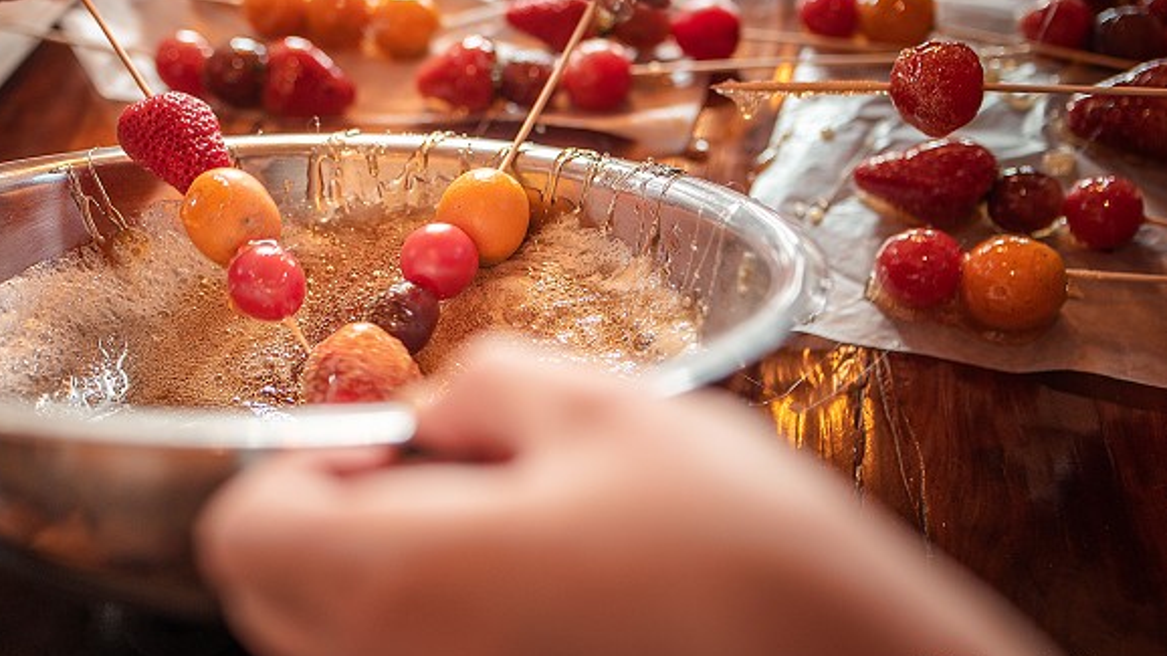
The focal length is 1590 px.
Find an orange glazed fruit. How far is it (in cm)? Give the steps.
Position in the image: (1012, 283)
Edge pixels: (960, 281), (1065, 287)
Span in pixels = √((1065 − 960)² + (287 − 281)²) = 105 px
Actual span ≈ 3.2 cm
Distance = focal length × actual span ÷ span in pixels = 1590 × 3.2 ÷ 105 = 48.5 cm
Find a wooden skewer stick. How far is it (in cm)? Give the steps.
Position in the image: (550, 83)
Edge pixels: (503, 168), (594, 1)
Span in pixels = √((594 − 503)² + (168 − 1)²) = 190 px
Actual span ≈ 5.8 cm
Distance = focal length × actual span ÷ span in pixels = 1590 × 5.8 ÷ 190 = 48.5 cm
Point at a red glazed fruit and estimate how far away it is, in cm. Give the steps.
Position in the image: (931, 180)
Edge pixels: (855, 182), (994, 178)
Span in pixels = √((994 − 855)² + (182 − 178)²) = 139 px
Actual span ≈ 4.7 cm
Distance = focal length × actual span ÷ span in pixels = 1590 × 4.7 ÷ 139 = 53.8 cm
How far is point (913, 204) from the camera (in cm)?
53.9
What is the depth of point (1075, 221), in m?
0.52
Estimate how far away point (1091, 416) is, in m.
0.46
